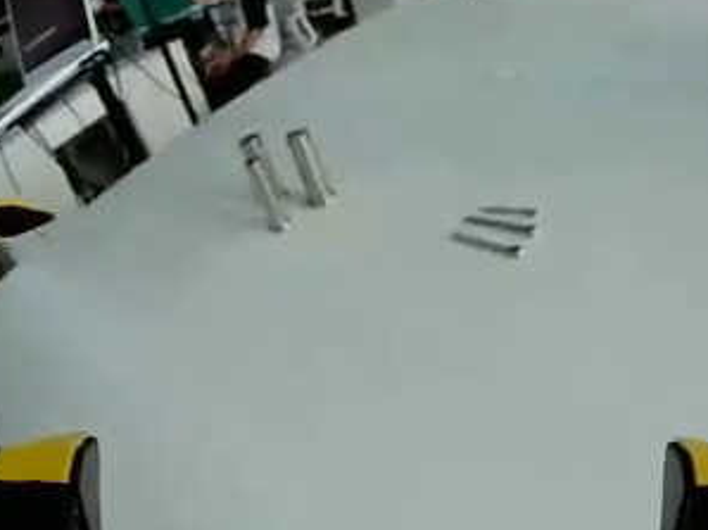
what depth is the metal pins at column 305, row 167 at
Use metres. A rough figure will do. 0.40 metres.
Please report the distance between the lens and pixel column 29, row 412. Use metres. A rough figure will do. 0.31 metres.
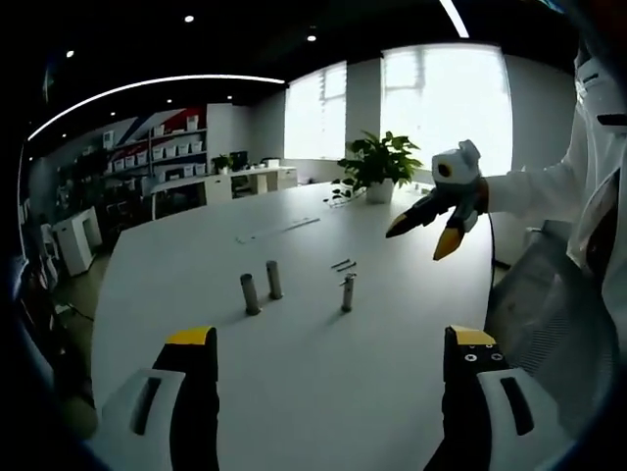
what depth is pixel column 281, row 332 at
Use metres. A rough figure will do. 0.27 metres.
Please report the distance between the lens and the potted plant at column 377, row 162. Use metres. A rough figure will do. 0.91 metres.
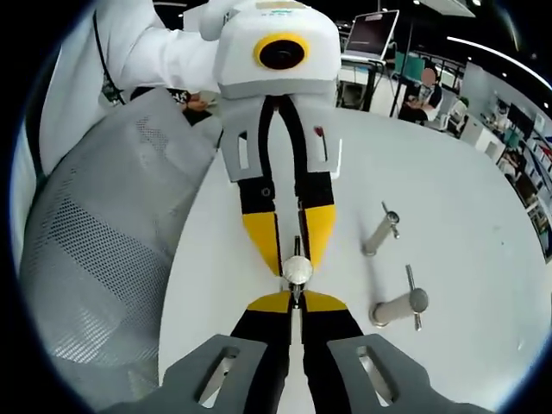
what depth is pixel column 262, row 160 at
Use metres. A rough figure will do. 0.12 metres.
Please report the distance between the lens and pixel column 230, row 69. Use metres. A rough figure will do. 0.08 metres.
